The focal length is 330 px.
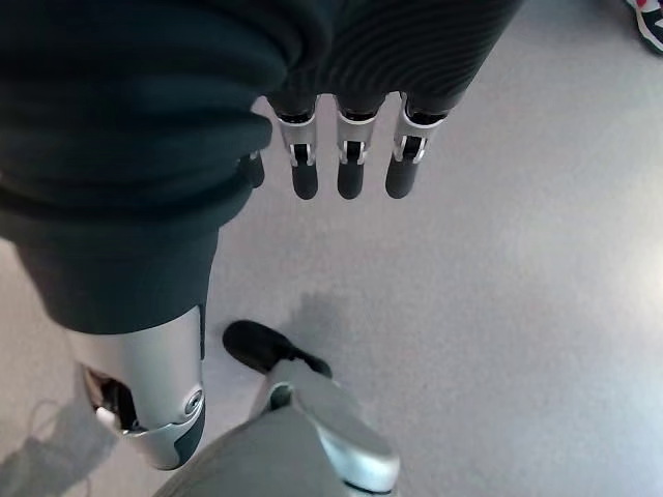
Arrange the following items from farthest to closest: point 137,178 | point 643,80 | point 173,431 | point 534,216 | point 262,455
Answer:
point 643,80 > point 534,216 > point 262,455 > point 173,431 > point 137,178

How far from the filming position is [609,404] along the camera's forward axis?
0.56m

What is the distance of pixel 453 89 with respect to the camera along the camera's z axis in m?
0.10

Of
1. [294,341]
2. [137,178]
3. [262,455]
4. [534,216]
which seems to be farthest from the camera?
[534,216]

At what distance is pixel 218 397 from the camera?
54.1 centimetres

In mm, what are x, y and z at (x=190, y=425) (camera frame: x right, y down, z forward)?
(-47, 59, 121)

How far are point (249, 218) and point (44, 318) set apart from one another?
0.38 meters

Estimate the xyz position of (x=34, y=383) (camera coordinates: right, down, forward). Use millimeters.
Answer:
(-456, 194, 527)

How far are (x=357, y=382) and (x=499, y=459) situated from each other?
26.4 centimetres

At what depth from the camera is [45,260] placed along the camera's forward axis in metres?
0.07

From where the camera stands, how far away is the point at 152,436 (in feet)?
0.37

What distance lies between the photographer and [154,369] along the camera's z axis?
0.10 metres

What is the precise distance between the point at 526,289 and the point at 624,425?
0.28m

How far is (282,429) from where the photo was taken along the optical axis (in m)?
0.24

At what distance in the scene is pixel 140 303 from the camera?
0.264 ft

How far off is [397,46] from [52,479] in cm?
72.7

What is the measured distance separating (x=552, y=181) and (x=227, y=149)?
0.75 meters

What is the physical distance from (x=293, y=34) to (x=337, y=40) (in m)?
0.01

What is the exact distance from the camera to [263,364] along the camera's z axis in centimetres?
50.8

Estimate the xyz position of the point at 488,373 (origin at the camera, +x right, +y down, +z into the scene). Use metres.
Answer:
(0.296, 0.189, 0.566)

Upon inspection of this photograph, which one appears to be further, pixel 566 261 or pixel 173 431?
pixel 566 261

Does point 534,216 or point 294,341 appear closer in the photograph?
point 294,341

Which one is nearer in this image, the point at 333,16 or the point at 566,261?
the point at 333,16
